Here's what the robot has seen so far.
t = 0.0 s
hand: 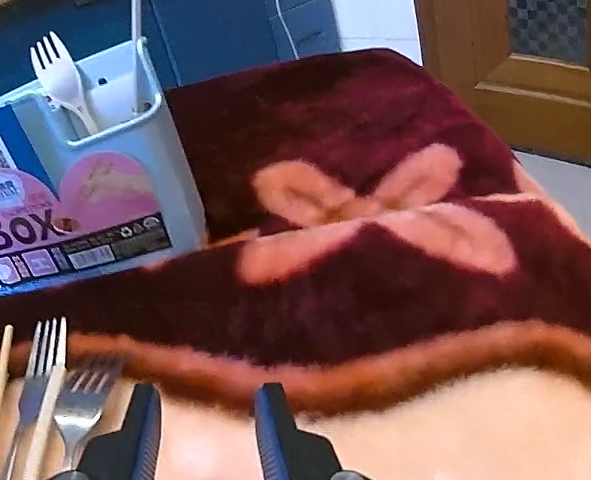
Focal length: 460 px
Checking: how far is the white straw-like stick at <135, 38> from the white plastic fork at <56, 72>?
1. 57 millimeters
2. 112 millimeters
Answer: 1. 57 millimeters
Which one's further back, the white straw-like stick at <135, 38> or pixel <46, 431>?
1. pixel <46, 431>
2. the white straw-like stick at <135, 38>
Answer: 2. the white straw-like stick at <135, 38>
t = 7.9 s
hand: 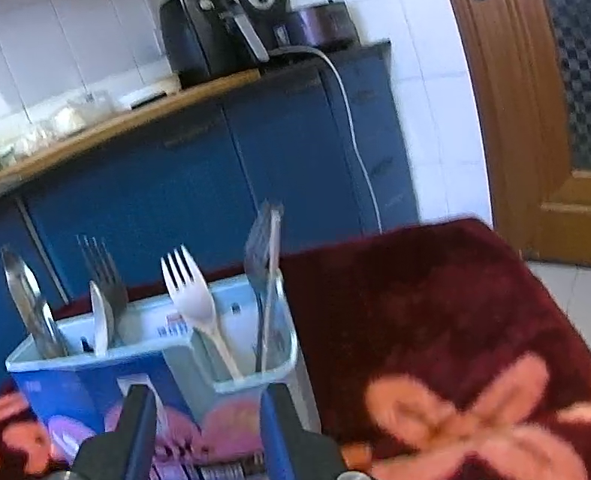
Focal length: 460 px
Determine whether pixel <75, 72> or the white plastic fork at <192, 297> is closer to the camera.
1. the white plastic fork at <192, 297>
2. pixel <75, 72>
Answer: 1. the white plastic fork at <192, 297>
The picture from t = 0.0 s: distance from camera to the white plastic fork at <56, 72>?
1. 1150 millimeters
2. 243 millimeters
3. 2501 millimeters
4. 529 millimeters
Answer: 2. 243 millimeters
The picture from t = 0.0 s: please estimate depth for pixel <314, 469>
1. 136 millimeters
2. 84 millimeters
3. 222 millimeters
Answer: 2. 84 millimeters
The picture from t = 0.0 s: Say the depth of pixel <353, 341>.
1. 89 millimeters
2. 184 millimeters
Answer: 2. 184 millimeters
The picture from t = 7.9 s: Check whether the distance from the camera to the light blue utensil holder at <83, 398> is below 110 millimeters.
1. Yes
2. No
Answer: 2. No
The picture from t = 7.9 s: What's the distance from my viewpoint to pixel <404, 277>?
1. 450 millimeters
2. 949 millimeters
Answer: 1. 450 millimeters
